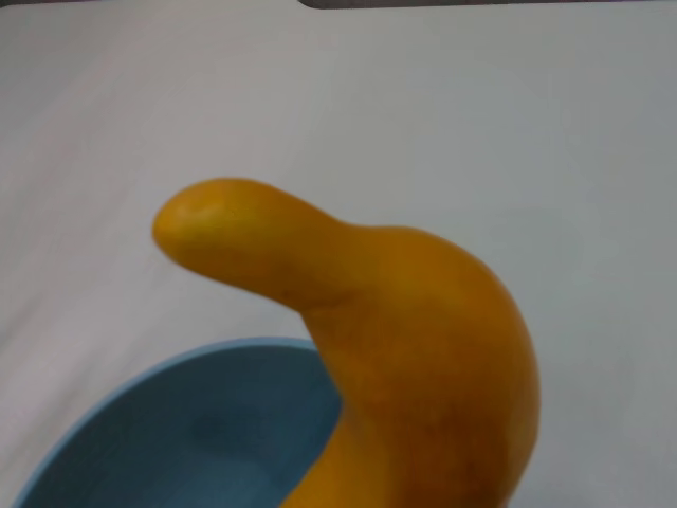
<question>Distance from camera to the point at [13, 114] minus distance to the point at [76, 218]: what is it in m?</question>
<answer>0.128</answer>
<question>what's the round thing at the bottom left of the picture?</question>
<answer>a blue bowl</answer>
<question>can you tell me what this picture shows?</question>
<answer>a smooth, curved orange-yellow object sits in front of a blue bowl on a plain white surface.</answer>
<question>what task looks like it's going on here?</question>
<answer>it looks like something is being moved into or out of a bowl, though it's hard to be sure.</answer>
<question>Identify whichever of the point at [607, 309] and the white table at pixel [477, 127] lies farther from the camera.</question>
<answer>white table at pixel [477, 127]</answer>
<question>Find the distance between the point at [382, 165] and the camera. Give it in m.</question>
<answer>0.361</answer>
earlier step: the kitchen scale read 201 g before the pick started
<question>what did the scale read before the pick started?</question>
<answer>201 g</answer>
